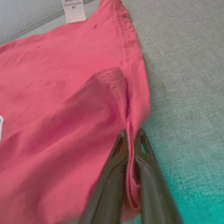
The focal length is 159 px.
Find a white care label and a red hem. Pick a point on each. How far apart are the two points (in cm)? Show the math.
White care label: pixel (73, 7), depth ≈ 19.6 cm
Red hem: pixel (129, 133), depth ≈ 9.4 cm
Difference in the image plane ≈ 16.7 cm
Depth difference = 19.6 - 9.4 = 10.2 cm
Distance = sqrt(difference in the image plane^2 + depth difference^2) = sqrt(16.7^2 + 10.2^2) = 19.6 cm
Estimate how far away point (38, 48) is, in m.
0.18
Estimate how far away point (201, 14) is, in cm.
15.2
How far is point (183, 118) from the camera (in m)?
0.11
